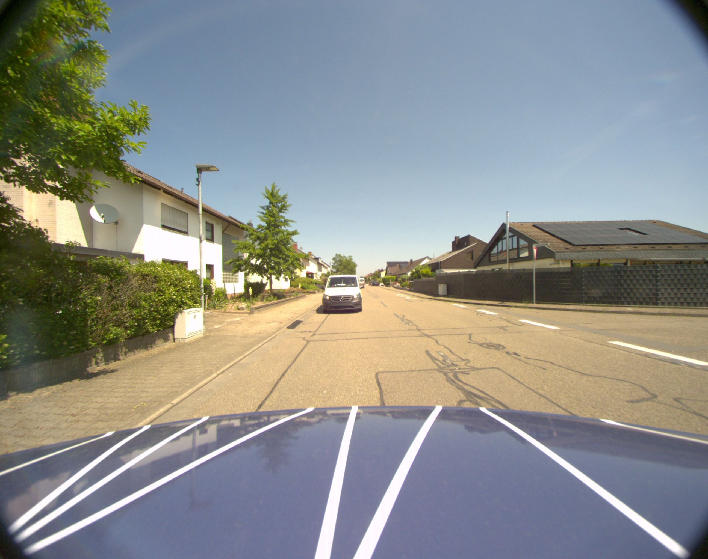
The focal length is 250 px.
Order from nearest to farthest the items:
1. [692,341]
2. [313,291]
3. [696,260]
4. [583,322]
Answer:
[692,341]
[583,322]
[696,260]
[313,291]

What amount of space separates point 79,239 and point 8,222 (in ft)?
29.8

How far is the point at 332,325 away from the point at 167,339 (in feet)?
16.1

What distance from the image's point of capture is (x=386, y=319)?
10.3m

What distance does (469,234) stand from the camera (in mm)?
37367

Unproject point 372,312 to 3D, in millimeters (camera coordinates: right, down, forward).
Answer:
(833, 1503, 12439)

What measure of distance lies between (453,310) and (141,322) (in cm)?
1172

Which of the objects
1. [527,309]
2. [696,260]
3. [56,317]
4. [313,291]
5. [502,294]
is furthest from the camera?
[313,291]

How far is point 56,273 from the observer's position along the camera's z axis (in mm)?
4002

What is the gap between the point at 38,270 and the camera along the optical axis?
3969mm

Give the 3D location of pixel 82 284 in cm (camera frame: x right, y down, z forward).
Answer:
(-463, 3, 422)

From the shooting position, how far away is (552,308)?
1226 cm

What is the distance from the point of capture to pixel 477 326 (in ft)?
27.6

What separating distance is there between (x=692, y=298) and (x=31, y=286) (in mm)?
19989

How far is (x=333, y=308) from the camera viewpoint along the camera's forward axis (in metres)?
11.3

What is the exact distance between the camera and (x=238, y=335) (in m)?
7.67

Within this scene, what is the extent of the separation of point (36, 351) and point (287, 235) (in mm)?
15555

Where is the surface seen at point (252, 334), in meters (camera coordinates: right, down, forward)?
(-3.23, 1.64, 7.82)

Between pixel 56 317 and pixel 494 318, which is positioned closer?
pixel 56 317

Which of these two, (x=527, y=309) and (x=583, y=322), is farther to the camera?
(x=527, y=309)

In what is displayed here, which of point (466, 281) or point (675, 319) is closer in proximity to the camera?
point (675, 319)

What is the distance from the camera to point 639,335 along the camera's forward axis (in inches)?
261

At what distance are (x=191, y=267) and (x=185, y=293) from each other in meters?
9.67
